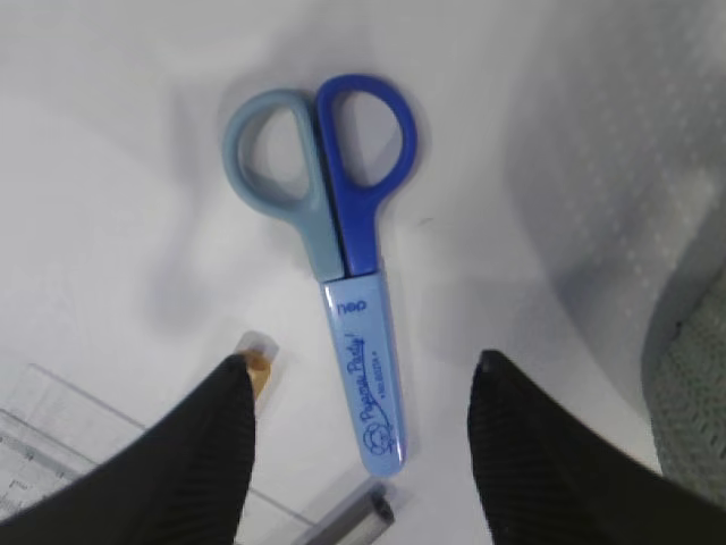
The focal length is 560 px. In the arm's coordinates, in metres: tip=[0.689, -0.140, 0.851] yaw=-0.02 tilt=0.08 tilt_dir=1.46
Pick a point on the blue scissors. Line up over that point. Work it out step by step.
Blue scissors: pixel (334, 218)
Where the gripper would land: (356, 291)
Offset right in the image ≈ -0.006 m
Offset up in the image ≈ 0.020 m
Image right, in the arm's axes = (cos(yaw), sin(yaw)) = (cos(-0.02), sin(-0.02)) = (1.000, -0.020)
Image up, in the arm's axes = (-sin(yaw), cos(yaw)) = (0.020, 1.000)
Move = offset right × image right + offset up × image up = -0.006 × (1.000, -0.020) + 0.020 × (0.020, 1.000) = (-0.006, 0.020) m
New position = tip + move = (0.689, -0.140) + (-0.006, 0.020) = (0.683, -0.120) m
Distance to move = √((-0.006)² + 0.020²) = 0.021 m
Lined up already (within 0.02 m)? 0.021 ≥ 0.02, so no
